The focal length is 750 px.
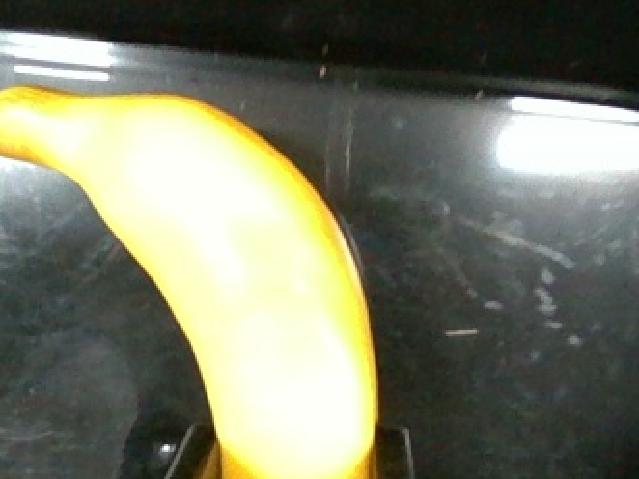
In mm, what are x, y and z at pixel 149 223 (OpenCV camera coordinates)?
(-34, -3, 150)

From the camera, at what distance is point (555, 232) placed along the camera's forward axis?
193 mm

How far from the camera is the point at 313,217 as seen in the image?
151 millimetres

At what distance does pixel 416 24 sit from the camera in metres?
0.159

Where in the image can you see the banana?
(263, 325)

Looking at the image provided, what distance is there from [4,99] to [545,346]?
14.5 cm

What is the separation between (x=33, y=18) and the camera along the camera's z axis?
19.2cm

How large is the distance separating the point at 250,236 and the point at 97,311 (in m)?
0.075

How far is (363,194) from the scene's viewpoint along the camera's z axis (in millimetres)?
196

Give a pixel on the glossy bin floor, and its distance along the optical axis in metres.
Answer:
(589, 304), 0.193 metres

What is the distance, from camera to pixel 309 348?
0.471 feet

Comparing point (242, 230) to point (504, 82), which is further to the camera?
point (504, 82)

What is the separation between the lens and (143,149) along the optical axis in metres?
0.151

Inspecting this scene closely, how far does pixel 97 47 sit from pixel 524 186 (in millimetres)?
118

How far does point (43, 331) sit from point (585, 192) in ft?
0.486

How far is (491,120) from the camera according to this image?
0.632 feet

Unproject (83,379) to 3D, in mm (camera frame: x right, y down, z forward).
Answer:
(-63, 37, 203)

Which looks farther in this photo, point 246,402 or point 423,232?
point 423,232
